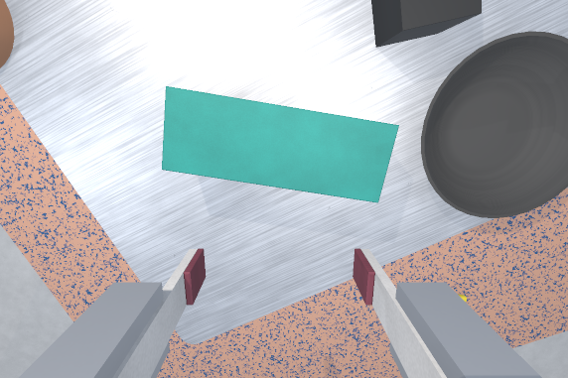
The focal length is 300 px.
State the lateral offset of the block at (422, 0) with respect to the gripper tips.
It's 3.9 in right.

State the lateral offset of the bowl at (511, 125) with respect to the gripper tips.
It's 8.8 in right.

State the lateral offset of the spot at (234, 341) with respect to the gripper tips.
It's 2.1 in left.

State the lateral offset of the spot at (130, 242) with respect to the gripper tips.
It's 6.3 in left.

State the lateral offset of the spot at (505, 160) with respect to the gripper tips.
It's 8.9 in right.

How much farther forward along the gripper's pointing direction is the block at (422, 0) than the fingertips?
The block at (422, 0) is 5.3 in ahead.

